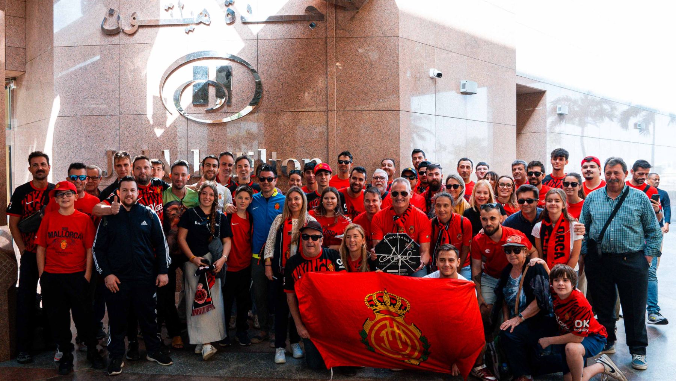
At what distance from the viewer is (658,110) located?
1909 cm

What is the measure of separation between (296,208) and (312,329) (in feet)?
4.51

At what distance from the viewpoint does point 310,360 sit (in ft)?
17.2

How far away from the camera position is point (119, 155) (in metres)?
6.60

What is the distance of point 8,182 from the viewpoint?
1248 cm

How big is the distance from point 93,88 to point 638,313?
9839 mm

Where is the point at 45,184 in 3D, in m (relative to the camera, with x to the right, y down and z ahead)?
(-3.48, -0.07, 5.91)

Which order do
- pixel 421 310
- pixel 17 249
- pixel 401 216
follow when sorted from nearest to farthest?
1. pixel 421 310
2. pixel 401 216
3. pixel 17 249

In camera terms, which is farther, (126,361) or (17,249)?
(17,249)

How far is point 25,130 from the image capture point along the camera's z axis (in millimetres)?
11508

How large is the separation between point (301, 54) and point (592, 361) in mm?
7146

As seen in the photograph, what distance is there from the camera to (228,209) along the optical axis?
6.12 metres

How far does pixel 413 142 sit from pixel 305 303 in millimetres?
5485

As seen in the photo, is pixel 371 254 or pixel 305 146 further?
pixel 305 146

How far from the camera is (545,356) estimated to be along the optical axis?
4809 mm

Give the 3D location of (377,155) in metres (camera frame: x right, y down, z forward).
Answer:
(0.77, -0.67, 9.64)

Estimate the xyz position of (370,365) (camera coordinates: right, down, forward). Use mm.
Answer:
(329, 1771, 5031)

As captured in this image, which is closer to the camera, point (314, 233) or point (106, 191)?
point (314, 233)

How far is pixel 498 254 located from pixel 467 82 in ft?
21.0

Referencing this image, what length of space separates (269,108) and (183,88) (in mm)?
1729

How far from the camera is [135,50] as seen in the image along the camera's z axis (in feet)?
32.3

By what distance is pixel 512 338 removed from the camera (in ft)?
15.7

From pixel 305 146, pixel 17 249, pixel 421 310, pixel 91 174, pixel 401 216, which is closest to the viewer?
pixel 421 310
